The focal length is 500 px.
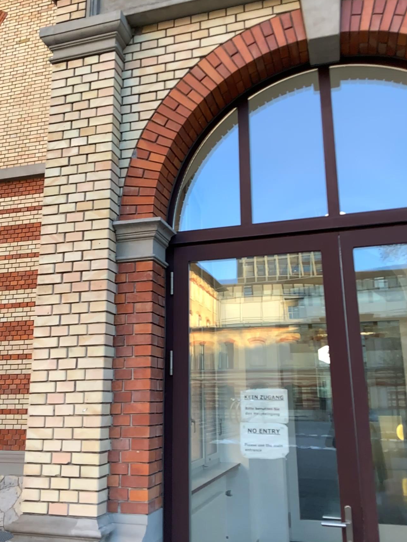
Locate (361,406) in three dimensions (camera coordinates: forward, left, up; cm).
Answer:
(301, -94, -80)

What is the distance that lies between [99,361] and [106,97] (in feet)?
6.08

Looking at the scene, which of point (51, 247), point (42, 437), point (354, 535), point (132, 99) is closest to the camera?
point (354, 535)

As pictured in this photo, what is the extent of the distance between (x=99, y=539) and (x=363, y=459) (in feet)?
5.13

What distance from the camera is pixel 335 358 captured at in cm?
308

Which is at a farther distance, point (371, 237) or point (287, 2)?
point (287, 2)

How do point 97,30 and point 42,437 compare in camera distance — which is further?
point 97,30

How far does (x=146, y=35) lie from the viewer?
3.74 meters

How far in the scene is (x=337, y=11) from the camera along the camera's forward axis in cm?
335

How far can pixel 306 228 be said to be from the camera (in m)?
3.31

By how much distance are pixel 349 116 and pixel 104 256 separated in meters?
2.50

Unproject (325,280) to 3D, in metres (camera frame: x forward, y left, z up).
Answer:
(3.22, -0.78, -0.06)

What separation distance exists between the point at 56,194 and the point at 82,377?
128 centimetres

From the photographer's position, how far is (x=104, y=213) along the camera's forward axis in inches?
131

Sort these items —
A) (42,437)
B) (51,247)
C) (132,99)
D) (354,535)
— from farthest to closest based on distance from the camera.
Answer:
(132,99), (51,247), (42,437), (354,535)

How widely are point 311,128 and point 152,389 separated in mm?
2483

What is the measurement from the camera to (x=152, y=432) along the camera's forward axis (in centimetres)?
314

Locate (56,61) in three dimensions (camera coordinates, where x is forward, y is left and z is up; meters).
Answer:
(3.77, 1.10, 1.58)

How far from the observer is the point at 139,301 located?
3.25 metres

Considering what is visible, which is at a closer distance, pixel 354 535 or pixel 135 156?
pixel 354 535

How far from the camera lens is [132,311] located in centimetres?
322

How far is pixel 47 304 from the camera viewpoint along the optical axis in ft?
10.8

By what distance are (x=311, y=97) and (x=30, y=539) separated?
3744 millimetres
